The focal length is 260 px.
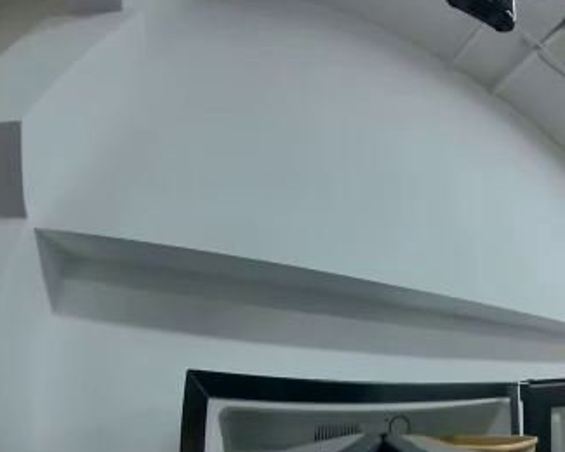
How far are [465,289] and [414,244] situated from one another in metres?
0.204

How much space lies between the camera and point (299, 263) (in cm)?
58.7

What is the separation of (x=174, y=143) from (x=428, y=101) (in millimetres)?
1048

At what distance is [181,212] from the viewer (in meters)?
0.620

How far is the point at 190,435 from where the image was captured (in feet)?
0.598

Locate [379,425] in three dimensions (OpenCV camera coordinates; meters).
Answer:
(0.152, 0.345, 0.348)

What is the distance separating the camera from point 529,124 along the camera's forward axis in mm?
1434

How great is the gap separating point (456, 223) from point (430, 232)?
13.6 centimetres

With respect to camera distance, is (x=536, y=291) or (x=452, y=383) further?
(x=536, y=291)

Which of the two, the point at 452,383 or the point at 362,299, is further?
the point at 362,299

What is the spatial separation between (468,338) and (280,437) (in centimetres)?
75.8

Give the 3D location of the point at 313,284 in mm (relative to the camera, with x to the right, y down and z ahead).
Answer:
(76, 146, 664)

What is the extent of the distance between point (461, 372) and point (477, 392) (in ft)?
1.987

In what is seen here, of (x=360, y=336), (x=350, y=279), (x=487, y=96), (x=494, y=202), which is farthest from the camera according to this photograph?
(x=487, y=96)

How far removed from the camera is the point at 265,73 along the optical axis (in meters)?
0.948

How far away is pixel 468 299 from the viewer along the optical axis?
0.592 metres

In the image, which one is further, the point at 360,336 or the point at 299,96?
the point at 299,96

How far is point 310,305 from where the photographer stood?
2.317 ft

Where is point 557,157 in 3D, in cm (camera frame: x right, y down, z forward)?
(194.1, -71.0, 134.4)

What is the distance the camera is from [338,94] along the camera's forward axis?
37.70 inches

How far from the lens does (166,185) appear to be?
2.152ft

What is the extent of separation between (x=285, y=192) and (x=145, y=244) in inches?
13.36

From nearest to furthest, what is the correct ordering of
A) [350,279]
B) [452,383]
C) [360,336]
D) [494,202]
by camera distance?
[452,383] → [350,279] → [360,336] → [494,202]
